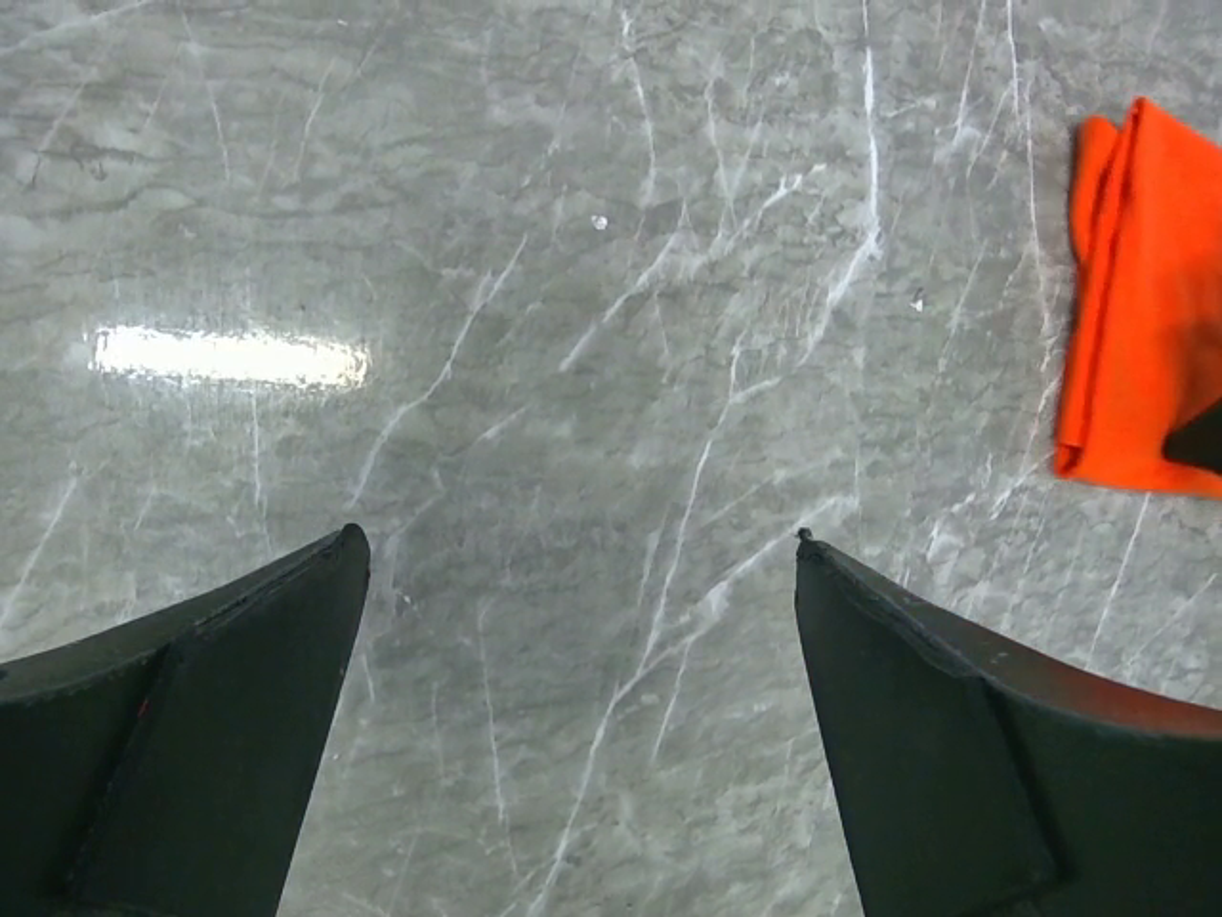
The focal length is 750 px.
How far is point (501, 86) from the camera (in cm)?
30.8
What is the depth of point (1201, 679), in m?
0.482
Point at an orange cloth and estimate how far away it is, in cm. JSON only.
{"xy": [1142, 367], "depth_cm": 43.3}
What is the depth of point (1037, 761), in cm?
6.5
